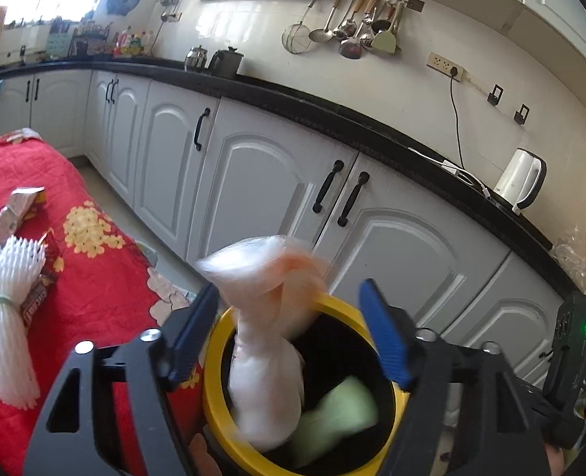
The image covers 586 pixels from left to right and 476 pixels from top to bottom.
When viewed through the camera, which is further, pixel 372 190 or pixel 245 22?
pixel 245 22

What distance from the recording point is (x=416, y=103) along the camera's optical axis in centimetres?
79.2

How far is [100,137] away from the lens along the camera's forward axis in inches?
37.85

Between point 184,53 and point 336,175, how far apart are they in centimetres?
149.1

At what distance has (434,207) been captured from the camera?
0.425 m

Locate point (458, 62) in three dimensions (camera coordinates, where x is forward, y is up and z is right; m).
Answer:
(0.633, 0.696, 0.679)

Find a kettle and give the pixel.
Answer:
(520, 182)

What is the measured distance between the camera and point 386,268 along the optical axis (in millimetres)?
515

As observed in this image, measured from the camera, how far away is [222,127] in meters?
0.584

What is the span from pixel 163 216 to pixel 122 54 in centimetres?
136.4

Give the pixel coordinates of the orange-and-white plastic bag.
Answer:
(266, 356)

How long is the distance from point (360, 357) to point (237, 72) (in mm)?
1352

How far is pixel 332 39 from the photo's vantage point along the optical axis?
82.4 cm

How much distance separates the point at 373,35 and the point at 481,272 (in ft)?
3.052

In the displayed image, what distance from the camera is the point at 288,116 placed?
1.605 ft

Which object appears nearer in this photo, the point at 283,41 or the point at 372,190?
the point at 372,190

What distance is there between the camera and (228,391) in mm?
187

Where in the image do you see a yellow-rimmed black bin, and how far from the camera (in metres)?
[226, 416], 0.162 metres

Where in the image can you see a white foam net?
(10,324)

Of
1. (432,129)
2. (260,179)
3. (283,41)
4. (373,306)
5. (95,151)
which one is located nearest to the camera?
(373,306)

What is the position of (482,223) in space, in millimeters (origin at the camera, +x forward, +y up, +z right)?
(377, 22, 369)

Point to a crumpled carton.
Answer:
(10, 216)

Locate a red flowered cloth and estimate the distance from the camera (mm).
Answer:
(94, 288), 160 mm
